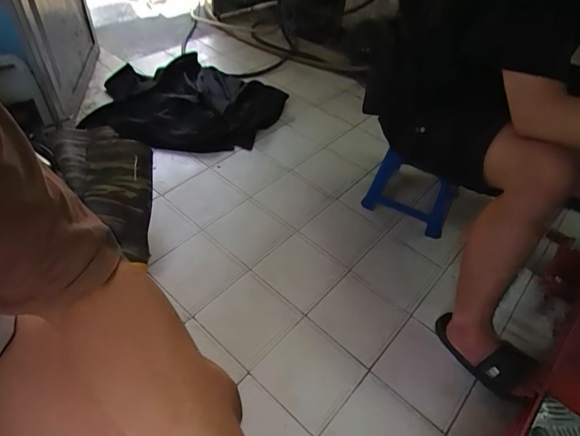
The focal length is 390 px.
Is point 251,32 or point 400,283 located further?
point 251,32

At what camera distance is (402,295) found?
1078 mm

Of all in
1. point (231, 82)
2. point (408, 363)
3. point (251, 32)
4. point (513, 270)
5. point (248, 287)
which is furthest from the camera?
point (251, 32)

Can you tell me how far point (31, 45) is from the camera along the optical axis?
115.4 cm

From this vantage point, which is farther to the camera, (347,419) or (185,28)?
(185,28)

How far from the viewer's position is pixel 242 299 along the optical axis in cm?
103.4

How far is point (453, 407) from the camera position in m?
0.87

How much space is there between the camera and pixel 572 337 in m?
0.68

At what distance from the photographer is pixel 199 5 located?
7.569 ft

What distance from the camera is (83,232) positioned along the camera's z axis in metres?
0.28

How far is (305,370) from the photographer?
0.95 meters

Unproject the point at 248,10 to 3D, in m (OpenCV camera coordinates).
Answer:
(-0.261, -1.313, 2.479)

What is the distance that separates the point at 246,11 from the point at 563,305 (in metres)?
2.34

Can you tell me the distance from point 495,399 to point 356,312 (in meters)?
0.36

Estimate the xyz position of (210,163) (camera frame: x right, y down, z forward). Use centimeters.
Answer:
(-27.8, -19.0, 136.0)

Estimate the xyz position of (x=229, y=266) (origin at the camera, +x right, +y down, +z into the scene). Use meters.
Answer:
(-0.170, 0.134, 1.093)

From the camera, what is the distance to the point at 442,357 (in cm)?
95.8

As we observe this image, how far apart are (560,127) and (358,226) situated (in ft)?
1.93

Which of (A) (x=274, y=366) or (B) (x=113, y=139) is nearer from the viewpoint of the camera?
(A) (x=274, y=366)

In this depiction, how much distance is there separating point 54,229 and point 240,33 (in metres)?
2.15

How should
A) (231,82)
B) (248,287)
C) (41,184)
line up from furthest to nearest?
(231,82)
(248,287)
(41,184)

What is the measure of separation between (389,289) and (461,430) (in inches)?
14.43

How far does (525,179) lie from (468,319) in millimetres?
376
